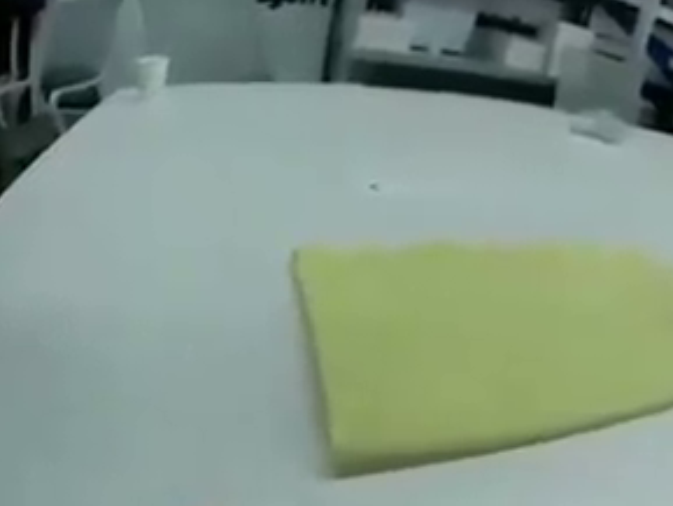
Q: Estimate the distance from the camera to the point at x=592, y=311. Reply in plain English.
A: Its depth is about 36.6 centimeters.
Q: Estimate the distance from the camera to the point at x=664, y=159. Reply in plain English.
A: Its depth is about 91.9 centimeters.
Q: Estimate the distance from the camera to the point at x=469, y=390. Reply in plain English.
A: Its depth is about 28.8 centimeters.
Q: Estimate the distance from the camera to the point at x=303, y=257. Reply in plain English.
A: Its depth is about 41.4 centimeters.
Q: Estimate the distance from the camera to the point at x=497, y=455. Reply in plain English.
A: Its depth is about 24.9 centimeters.
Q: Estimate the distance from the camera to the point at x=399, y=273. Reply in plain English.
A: Its depth is about 39.9 centimeters.
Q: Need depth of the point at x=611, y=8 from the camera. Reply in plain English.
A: The camera is 251.8 centimeters from the point at x=611, y=8.
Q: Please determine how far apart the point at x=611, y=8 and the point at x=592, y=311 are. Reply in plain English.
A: Approximately 304.8 centimeters.
